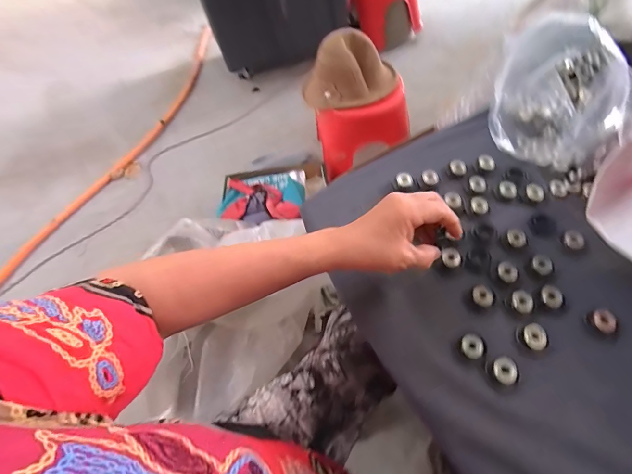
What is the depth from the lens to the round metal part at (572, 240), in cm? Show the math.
Opposite edges: (561, 241), (585, 241)
Real size across the line of sight ≈ 3.0 cm
Apparent size = 585 - 561 = 24 px
Focal length ≈ 350 px
Depth = focal length × real size / apparent size = 350 × 3.0 / 24 = 43.8 cm
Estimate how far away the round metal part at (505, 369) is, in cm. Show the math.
Opposite edges: (505, 356), (505, 386)
Real size across the line of sight ≈ 2.9 cm
Apparent size = 386 - 356 = 30 px
Depth = focal length × real size / apparent size = 350 × 2.9 / 30 = 33.8 cm
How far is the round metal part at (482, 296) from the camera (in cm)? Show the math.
Opposite edges: (483, 284), (483, 308)
Real size across the line of sight ≈ 2.7 cm
Apparent size = 308 - 284 = 24 px
Depth = focal length × real size / apparent size = 350 × 2.7 / 24 = 39.4 cm
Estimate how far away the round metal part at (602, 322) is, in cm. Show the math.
Opposite edges: (587, 322), (618, 322)
Real size across the line of sight ≈ 3.2 cm
Apparent size = 618 - 587 = 31 px
Depth = focal length × real size / apparent size = 350 × 3.2 / 31 = 36.1 cm
